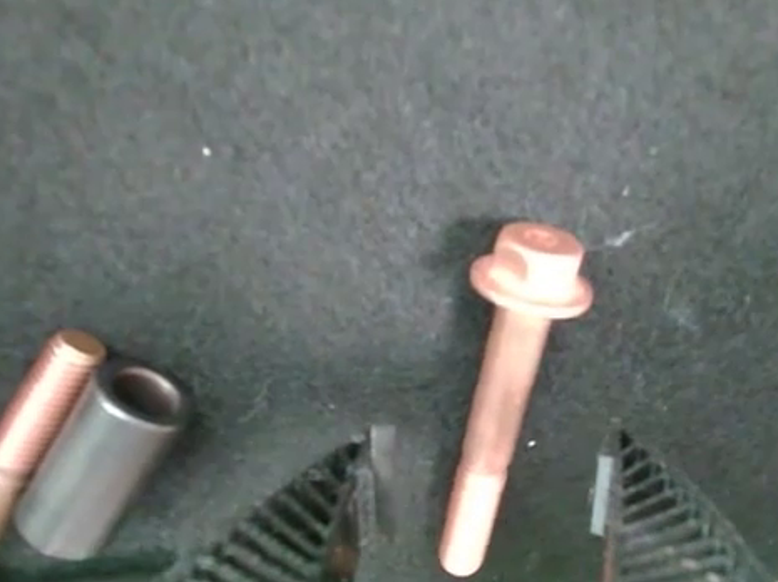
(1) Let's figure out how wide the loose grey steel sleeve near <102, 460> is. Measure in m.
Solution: 0.017
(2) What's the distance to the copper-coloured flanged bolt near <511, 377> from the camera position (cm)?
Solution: 13.8
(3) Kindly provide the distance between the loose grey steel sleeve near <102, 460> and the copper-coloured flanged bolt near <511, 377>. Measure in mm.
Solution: 75
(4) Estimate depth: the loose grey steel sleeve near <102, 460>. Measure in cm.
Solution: 13.7
